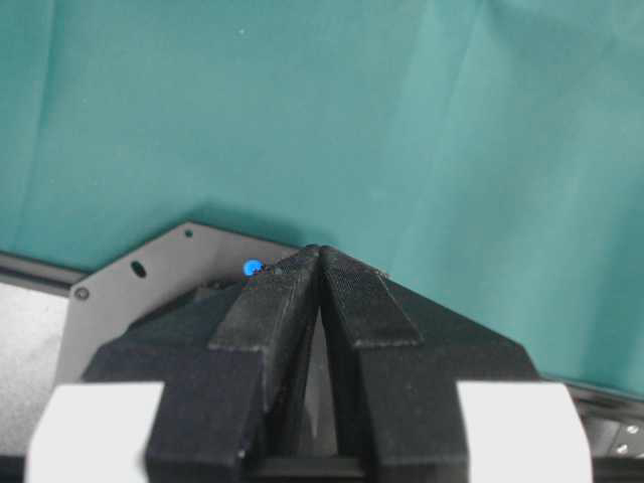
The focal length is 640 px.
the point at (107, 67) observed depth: 38 centimetres
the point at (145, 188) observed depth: 41 centimetres
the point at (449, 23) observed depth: 39 centimetres
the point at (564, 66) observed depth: 40 centimetres
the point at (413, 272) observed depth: 43 centimetres
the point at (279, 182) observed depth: 41 centimetres
